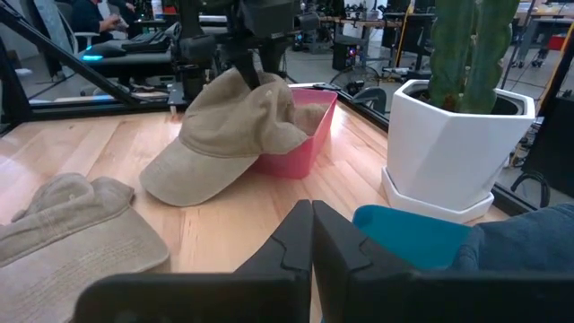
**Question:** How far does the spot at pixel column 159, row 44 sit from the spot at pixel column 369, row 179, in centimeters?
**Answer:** 101.2 cm

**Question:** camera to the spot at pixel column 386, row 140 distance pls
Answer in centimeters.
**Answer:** 55.4 cm

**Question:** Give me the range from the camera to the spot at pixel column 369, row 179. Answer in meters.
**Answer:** 0.427 m

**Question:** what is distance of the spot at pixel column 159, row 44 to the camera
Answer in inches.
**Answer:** 43.0 in

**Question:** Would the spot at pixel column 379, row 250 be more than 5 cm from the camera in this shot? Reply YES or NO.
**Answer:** YES

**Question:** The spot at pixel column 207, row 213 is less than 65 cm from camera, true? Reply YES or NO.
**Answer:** YES

